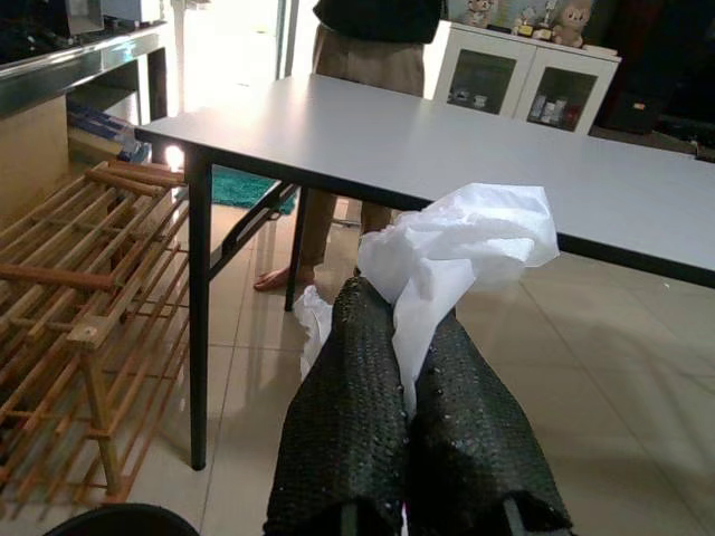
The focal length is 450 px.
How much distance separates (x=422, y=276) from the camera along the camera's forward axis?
0.074 metres

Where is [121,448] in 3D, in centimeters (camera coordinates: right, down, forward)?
(-46.5, 37.0, 89.9)

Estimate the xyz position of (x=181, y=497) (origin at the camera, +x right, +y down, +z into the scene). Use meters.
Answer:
(-0.323, 0.441, 0.846)

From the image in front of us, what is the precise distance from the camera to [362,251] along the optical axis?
9.0 centimetres

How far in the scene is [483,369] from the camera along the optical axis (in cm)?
6.6

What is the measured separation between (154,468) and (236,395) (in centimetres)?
23.1

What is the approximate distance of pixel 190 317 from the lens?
2.401ft

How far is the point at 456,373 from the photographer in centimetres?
6.2

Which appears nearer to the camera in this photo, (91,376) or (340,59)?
(91,376)

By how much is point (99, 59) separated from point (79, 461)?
875mm

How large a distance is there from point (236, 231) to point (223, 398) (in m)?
0.486

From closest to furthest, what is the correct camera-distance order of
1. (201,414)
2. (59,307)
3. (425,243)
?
(425,243) < (59,307) < (201,414)

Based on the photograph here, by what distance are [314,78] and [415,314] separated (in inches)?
41.30

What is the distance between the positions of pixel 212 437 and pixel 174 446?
7.6cm

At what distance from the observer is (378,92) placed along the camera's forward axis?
1026mm

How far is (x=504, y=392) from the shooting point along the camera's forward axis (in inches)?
2.54

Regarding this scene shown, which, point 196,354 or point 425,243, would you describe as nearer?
point 425,243

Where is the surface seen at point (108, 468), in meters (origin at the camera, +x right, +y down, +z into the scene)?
(-0.381, 0.320, 0.701)

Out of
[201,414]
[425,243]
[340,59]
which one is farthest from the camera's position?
[340,59]

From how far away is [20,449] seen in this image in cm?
70.7

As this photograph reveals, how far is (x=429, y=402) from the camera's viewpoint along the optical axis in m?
0.061

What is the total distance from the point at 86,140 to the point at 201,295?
652 mm

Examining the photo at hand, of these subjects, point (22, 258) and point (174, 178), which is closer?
point (22, 258)
